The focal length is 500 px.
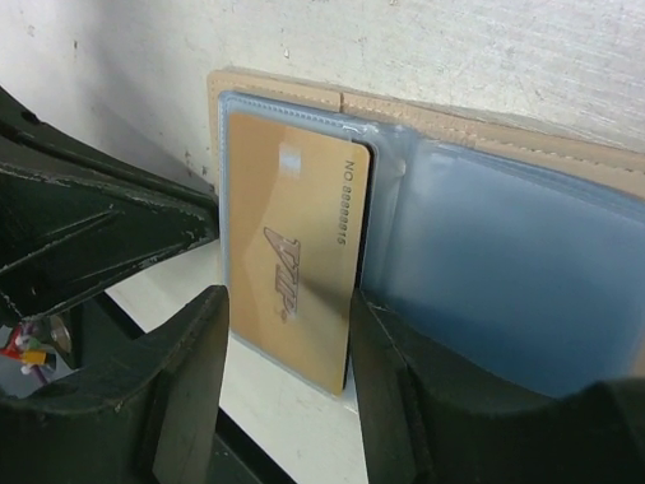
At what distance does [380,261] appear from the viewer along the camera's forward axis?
142mm

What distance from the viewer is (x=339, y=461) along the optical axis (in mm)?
196

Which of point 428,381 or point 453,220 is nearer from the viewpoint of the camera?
point 428,381

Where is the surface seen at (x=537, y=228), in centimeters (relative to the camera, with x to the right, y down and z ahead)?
(4.7, -0.3, 11.1)

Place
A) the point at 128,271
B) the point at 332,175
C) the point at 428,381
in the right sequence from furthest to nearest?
the point at 128,271
the point at 332,175
the point at 428,381

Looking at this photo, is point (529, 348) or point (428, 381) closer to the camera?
point (428, 381)

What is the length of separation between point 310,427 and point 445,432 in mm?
154

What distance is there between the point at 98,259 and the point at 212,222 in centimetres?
4.6

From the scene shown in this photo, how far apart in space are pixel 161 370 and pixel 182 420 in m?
0.01

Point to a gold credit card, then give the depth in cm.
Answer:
(295,250), 15.8 cm

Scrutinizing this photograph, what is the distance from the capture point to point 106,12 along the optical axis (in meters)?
0.21

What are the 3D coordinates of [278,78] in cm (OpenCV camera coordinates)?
(-1.4, -5.2, 15.8)

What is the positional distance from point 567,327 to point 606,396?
8.7cm

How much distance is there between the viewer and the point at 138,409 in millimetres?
63

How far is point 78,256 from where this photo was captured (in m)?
0.19

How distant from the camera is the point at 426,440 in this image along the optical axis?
67 mm

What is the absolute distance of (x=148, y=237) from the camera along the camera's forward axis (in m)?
0.19

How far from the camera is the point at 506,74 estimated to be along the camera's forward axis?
11.3 centimetres
